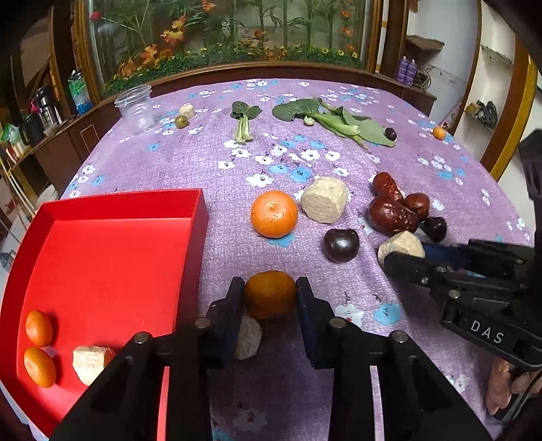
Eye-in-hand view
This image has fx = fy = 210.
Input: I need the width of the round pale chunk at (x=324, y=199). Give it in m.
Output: 0.035 meters.
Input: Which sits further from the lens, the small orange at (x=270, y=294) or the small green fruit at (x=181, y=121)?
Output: The small green fruit.
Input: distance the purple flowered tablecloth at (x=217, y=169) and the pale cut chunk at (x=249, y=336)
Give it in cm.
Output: 17.8 centimeters.
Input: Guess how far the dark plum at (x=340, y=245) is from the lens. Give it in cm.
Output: 14.1 centimeters.
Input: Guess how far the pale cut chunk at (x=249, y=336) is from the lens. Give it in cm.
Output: 10.4 centimeters.
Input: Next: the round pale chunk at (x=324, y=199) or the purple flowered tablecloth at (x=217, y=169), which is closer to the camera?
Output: The round pale chunk.
